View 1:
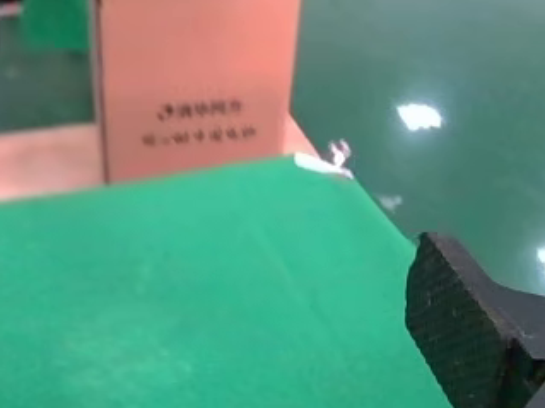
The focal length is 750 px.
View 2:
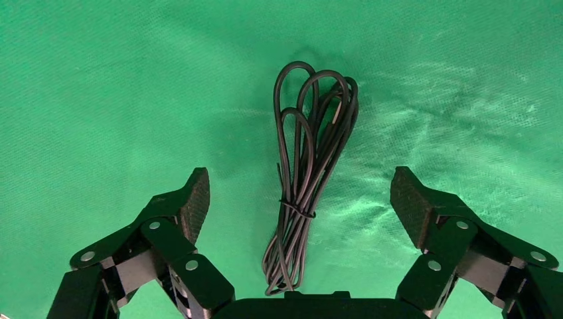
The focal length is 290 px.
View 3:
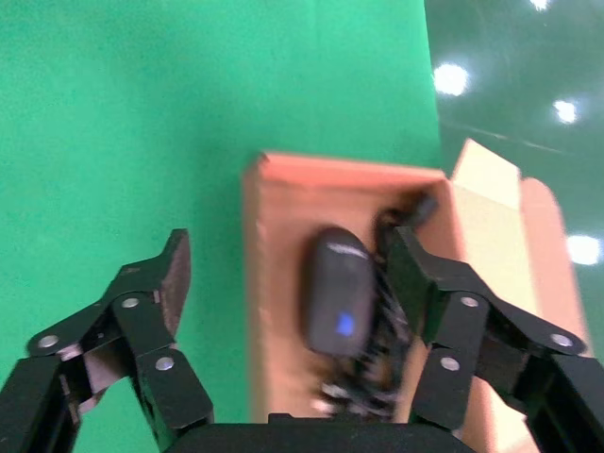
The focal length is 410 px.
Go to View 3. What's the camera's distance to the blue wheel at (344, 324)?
0.32 meters
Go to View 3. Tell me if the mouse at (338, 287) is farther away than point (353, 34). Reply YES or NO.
NO
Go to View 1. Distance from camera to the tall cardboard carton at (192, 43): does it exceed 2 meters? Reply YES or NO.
NO
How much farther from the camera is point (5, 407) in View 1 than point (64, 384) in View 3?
0.53 meters
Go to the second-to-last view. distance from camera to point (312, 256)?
0.19 meters
